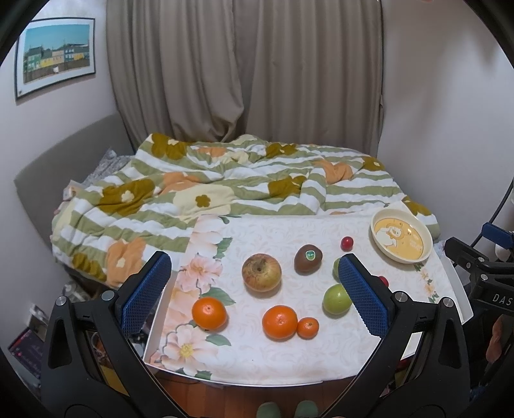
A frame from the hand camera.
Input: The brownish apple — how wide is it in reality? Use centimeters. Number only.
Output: 6.9
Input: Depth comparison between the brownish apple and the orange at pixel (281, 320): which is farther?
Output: brownish apple
